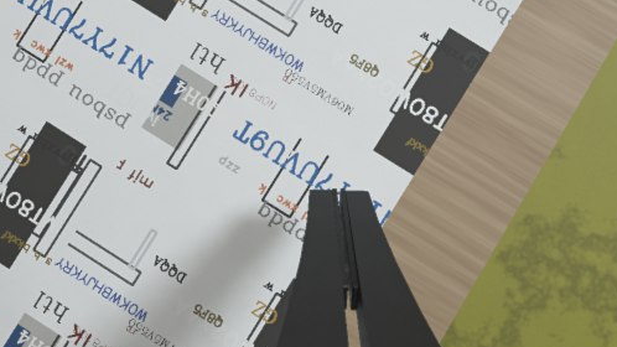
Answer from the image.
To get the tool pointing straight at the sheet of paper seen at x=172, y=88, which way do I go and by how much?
1.9 inches to the left and 0.7 inches up should do it.
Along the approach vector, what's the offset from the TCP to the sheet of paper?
1.4 inches or so.
